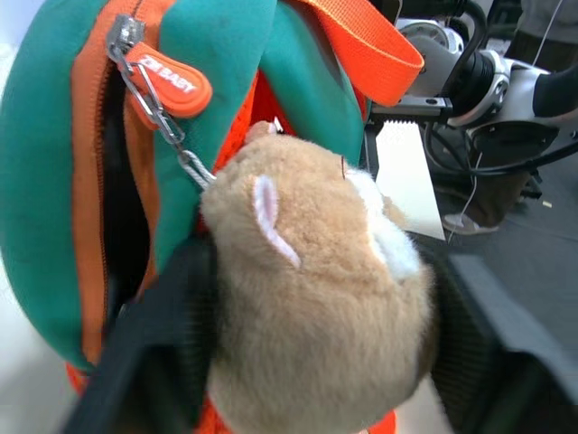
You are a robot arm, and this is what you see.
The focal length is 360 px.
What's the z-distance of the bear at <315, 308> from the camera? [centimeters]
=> 6.6 cm
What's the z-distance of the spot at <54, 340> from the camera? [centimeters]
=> 11.6 cm
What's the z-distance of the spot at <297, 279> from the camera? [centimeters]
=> 6.8 cm
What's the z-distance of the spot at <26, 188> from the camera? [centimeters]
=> 9.8 cm
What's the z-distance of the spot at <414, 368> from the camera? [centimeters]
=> 7.0 cm
